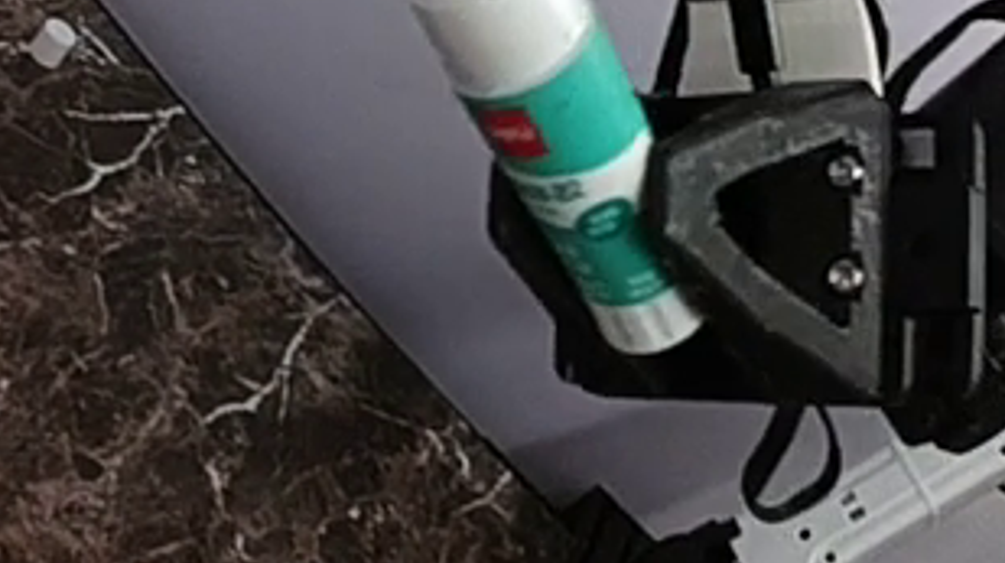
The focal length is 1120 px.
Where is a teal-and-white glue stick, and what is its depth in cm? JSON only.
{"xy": [505, 8], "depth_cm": 14.4}
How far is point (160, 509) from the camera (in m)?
0.492
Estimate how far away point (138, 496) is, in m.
0.486
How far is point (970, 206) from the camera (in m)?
0.236
